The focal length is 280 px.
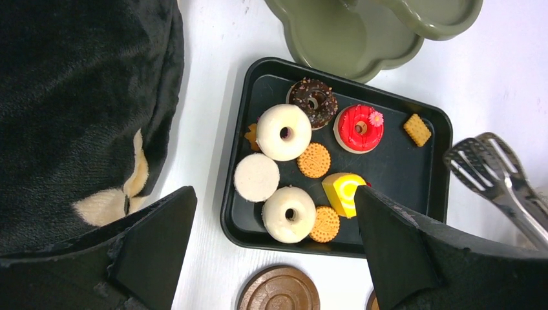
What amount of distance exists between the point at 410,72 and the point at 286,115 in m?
0.26

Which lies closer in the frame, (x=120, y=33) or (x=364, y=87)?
(x=120, y=33)

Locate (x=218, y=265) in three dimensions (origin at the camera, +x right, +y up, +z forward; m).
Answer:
(-0.073, -0.134, 0.342)

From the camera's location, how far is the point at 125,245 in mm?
79

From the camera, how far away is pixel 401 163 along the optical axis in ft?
1.44

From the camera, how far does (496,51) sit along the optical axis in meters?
0.53

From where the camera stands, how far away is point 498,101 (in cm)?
51.8

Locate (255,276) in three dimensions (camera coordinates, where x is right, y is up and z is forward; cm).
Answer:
(-2.9, -15.2, 35.1)

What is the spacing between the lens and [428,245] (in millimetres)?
78

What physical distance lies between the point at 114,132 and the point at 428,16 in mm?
315

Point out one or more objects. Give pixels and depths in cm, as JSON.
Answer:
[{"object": "red cake", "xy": [361, 128], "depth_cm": 40.2}, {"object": "square cookie", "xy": [417, 130], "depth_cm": 43.9}]

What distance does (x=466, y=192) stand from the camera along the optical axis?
477 mm

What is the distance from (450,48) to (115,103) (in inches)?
20.97

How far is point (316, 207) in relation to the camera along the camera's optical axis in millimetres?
385

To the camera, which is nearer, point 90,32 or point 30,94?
point 30,94

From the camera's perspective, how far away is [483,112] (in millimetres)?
503

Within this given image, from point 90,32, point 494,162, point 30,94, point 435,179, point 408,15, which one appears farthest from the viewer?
point 435,179

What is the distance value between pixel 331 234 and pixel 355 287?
91 millimetres
